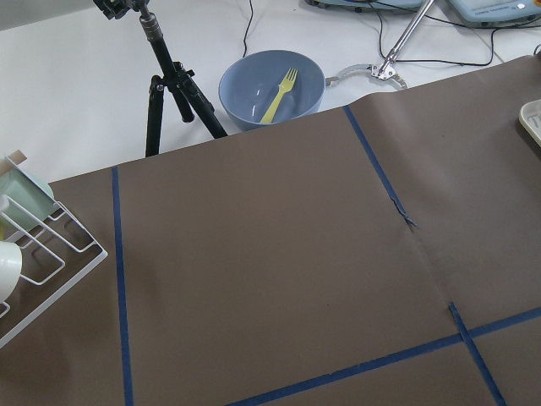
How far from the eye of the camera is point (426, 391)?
1.425 feet

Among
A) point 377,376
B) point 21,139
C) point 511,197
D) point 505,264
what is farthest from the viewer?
point 21,139

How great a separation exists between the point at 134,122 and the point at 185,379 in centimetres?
55.8

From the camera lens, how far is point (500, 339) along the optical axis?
1.492 feet

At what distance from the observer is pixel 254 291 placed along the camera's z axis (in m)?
0.511

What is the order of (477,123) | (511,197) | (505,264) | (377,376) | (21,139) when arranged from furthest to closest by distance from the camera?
(21,139) > (477,123) > (511,197) > (505,264) > (377,376)

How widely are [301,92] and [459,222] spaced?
38.7cm

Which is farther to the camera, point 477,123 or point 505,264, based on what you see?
point 477,123

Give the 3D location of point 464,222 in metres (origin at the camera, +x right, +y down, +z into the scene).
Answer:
(0.263, 0.024, 0.535)

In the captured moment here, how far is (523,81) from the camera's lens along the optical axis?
2.153 feet

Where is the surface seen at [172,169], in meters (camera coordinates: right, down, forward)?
(-0.157, -0.057, 0.625)

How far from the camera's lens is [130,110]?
847mm

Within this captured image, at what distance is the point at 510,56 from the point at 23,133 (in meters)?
1.057

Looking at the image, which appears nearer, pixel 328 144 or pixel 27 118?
pixel 328 144

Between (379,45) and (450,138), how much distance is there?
38.1cm

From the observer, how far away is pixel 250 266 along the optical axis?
20.86 inches

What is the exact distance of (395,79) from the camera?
0.828 meters

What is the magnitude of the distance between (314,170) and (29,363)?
0.459 metres

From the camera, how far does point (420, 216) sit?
1.791 ft

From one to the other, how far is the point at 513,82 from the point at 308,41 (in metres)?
0.450

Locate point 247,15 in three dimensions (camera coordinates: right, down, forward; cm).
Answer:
(-6.0, -47.7, 98.9)

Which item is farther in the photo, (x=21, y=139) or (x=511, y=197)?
(x=21, y=139)

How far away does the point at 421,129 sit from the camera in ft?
2.046
